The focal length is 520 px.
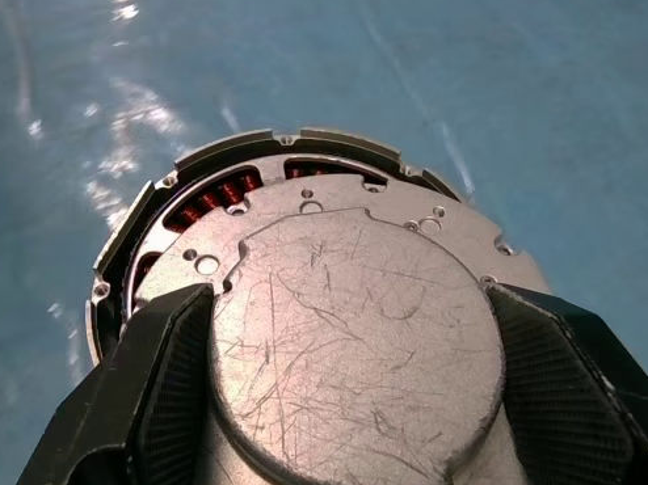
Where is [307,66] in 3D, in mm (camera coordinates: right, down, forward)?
(-7, -68, 202)

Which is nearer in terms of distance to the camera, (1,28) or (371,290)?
(371,290)

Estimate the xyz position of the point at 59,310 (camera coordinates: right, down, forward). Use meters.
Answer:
(-0.075, 0.019, 0.142)

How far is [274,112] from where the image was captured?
0.617ft

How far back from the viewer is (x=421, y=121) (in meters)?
0.190

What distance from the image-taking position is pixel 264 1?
225mm

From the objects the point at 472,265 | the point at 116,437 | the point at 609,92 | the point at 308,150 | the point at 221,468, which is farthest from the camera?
the point at 609,92

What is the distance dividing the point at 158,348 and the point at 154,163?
113mm

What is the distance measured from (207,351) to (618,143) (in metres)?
0.169

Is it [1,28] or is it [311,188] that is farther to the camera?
[1,28]

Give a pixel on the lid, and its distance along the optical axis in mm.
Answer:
(356,358), 87 mm

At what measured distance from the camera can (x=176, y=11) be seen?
219 millimetres

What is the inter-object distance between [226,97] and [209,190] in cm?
7.7

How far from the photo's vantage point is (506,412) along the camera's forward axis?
3.55 inches

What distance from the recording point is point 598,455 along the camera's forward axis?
68mm

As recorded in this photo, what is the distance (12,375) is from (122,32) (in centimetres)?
14.6

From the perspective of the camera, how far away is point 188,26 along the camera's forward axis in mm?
213

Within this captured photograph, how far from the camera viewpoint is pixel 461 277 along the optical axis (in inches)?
3.87
